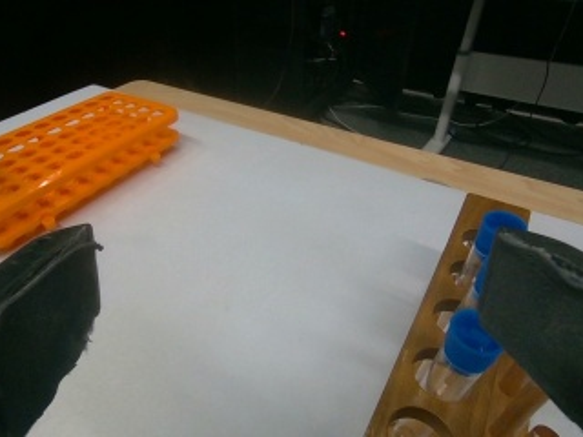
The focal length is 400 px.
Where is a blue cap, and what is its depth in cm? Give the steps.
Pixel: (470, 348)
Edge pixels: (452, 320), (484, 369)
Span in the image = sqrt((484 - 452)^2 + (369 - 320)^2) = 59 px
Physical span: about 1.8 cm
Distance = focal length * physical span / span in the image = 400 * 1.8 / 59 = 12.2 cm
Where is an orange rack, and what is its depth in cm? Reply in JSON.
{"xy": [61, 159], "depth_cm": 37.3}
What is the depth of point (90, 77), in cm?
137.5
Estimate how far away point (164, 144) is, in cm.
44.9
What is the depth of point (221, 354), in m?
0.26
